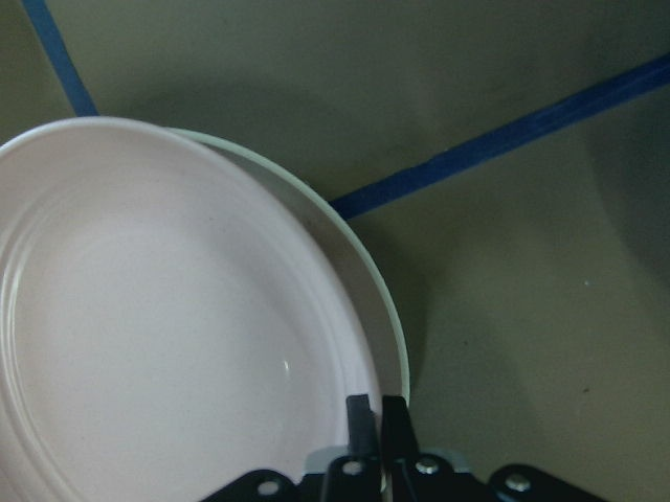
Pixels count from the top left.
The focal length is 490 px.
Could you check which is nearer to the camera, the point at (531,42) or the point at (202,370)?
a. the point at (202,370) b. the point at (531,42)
b
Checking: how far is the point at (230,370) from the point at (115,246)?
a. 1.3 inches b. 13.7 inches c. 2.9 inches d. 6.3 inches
c
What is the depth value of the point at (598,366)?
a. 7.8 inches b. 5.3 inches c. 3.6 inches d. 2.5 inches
a
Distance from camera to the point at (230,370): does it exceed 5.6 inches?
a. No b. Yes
b
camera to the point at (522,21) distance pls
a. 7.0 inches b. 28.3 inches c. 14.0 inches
a
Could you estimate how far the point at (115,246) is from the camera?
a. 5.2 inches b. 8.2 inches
b
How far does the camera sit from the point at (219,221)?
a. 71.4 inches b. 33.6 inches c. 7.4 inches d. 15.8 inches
c
